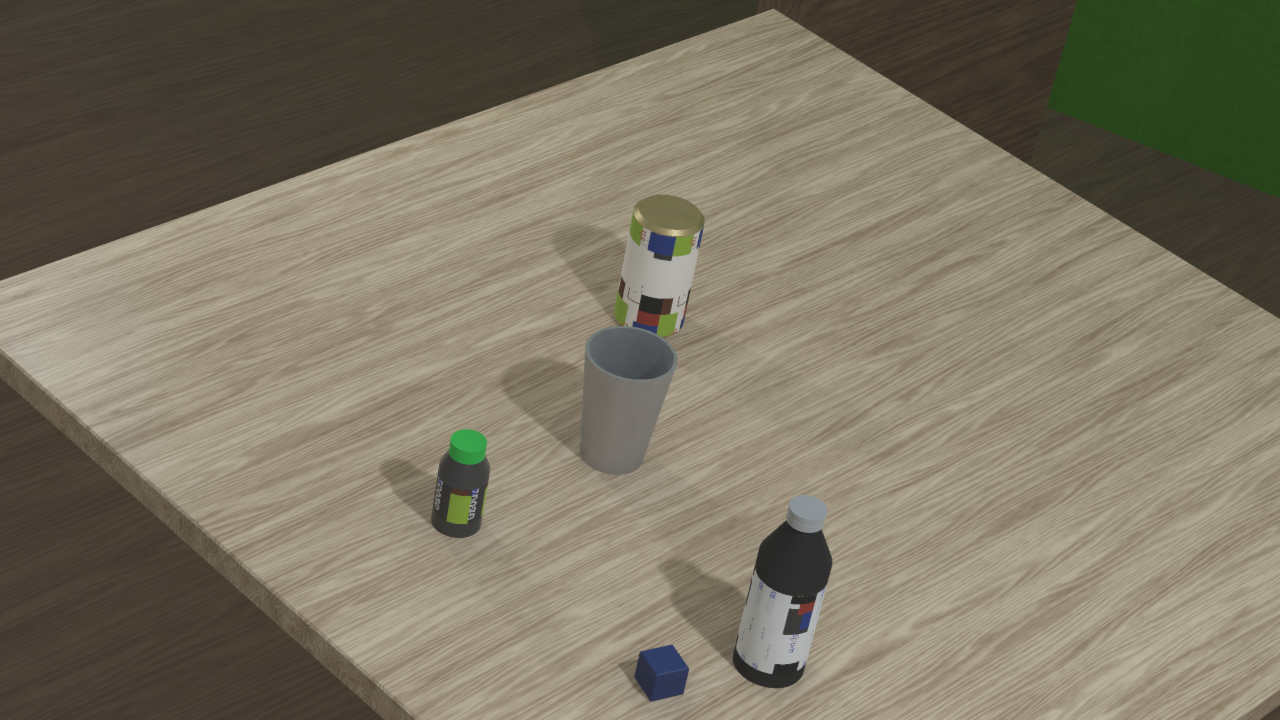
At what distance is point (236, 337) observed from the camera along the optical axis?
2.40m

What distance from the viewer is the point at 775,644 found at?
2110mm

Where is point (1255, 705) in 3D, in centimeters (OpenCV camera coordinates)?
(50.7, 28.5, 221.9)

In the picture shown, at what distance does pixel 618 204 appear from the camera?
2.68 metres

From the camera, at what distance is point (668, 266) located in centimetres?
244.8

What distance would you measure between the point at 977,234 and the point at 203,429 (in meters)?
0.87

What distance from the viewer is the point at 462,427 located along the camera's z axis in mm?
2345

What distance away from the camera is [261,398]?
7.649ft

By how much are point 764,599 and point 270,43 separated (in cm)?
269.3

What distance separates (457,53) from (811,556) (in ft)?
8.90

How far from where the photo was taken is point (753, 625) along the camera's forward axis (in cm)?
211.3

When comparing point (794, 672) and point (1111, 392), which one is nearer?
point (794, 672)

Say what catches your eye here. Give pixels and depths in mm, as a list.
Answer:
- bottle (785, 597): 2082 mm
- cup (623, 396): 2264 mm

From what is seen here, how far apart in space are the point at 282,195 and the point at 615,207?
0.33 metres

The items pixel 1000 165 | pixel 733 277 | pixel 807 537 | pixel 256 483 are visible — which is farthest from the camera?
pixel 1000 165

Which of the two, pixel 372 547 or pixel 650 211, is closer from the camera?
pixel 372 547

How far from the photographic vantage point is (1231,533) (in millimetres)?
2402

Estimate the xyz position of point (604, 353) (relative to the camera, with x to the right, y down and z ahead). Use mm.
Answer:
(-31, -6, 2318)
